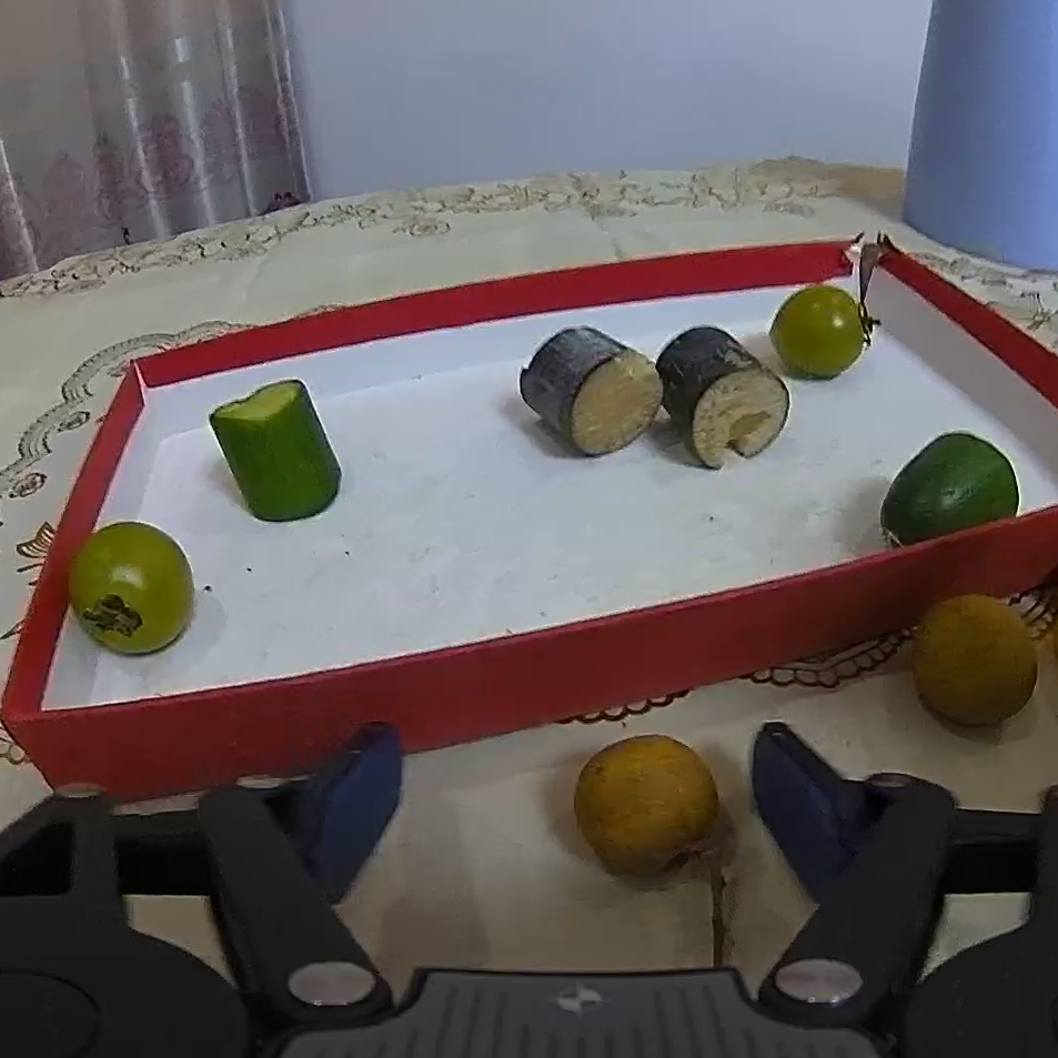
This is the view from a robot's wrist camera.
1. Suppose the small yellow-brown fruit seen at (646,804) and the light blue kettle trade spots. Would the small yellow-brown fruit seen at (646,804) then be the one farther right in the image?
yes
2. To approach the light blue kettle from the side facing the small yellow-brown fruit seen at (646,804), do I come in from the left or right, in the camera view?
left
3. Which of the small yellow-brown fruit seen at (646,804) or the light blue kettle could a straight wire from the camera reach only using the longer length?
the light blue kettle
